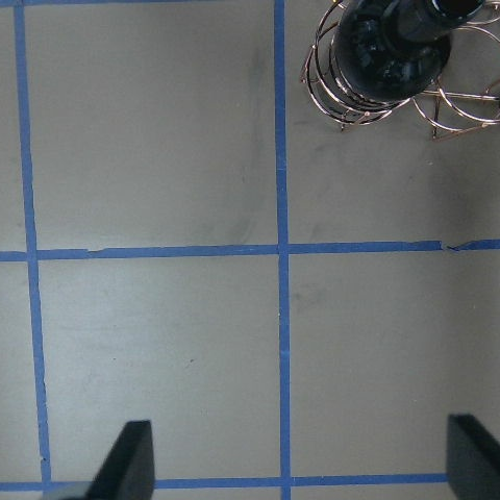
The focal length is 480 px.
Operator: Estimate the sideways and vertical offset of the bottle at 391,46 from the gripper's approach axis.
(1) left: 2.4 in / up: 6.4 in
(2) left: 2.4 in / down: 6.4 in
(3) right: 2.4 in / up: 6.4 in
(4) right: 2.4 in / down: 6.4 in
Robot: 3
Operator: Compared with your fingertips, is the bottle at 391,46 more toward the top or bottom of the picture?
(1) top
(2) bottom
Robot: 1
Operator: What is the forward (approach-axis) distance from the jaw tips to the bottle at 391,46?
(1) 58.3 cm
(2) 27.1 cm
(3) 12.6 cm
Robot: 3
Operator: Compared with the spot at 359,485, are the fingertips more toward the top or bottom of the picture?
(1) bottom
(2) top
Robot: 2
